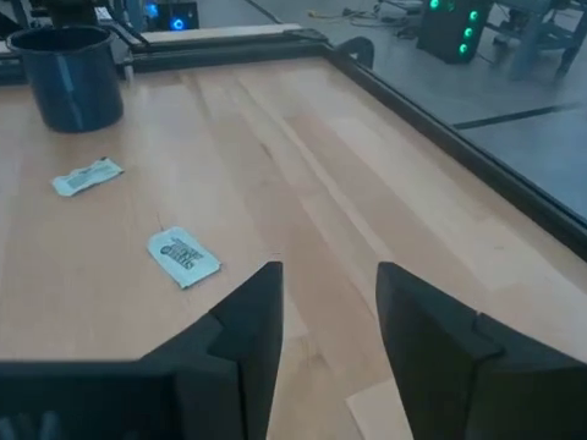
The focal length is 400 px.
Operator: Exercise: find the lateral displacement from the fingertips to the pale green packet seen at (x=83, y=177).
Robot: Seen from the wrist camera, the pale green packet seen at (x=83, y=177) is offset from the fingertips by 21.7 cm to the left.
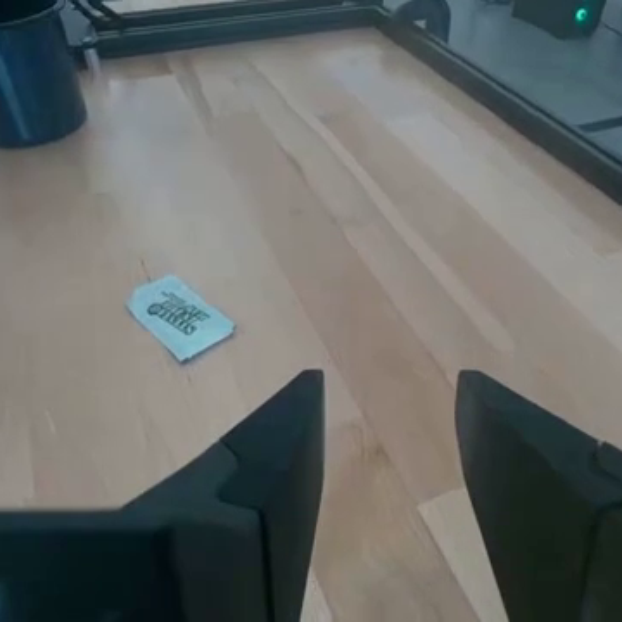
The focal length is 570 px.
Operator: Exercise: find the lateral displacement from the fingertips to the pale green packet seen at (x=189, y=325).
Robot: Seen from the wrist camera, the pale green packet seen at (x=189, y=325) is offset from the fingertips by 9.5 cm to the left.
